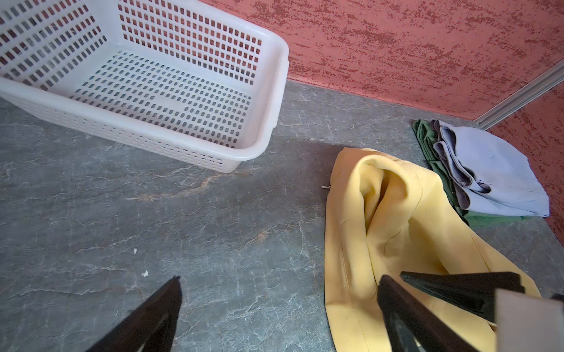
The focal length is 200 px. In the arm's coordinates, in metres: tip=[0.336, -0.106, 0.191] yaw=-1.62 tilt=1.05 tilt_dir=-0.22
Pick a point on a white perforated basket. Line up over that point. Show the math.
White perforated basket: pixel (282, 76)
Where the gripper would land: (238, 299)
Error right in the picture ≈ 0.026 m
Error up in the picture ≈ 0.270 m
Picture right, in the arm's axes = (cos(yaw), sin(yaw)) = (cos(-1.62), sin(-1.62)) = (-0.049, -0.999)
Picture up, in the arm's axes = (-sin(yaw), cos(yaw)) = (0.999, -0.049)
Move = error right × picture right + error up × picture up = 0.026 × (-0.049, -0.999) + 0.270 × (0.999, -0.049) = (0.268, -0.039) m
Target = tip + move = (0.336, -0.106) + (0.268, -0.039) = (0.604, -0.145) m
Length of the move = √(0.268² + (-0.039)²) = 0.271 m
Lined up before moving (within 0.02 m)? 0.271 ≥ 0.02, so no
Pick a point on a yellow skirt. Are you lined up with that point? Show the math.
Yellow skirt: pixel (396, 213)
Where the gripper would land: (238, 299)
Error right in the picture ≈ 0.166 m
Error up in the picture ≈ 0.080 m
Picture right, in the arm's axes = (cos(yaw), sin(yaw)) = (cos(-1.62), sin(-1.62)) = (-0.049, -0.999)
Picture up, in the arm's axes = (-sin(yaw), cos(yaw)) = (0.999, -0.049)
Move = error right × picture right + error up × picture up = 0.166 × (-0.049, -0.999) + 0.080 × (0.999, -0.049) = (0.072, -0.170) m
Target = tip + move = (0.336, -0.106) + (0.072, -0.170) = (0.408, -0.276) m
Length of the move = √(0.072² + (-0.170)²) = 0.185 m
Lined up (within 0.02 m)? 0.185 ≥ 0.02, so no
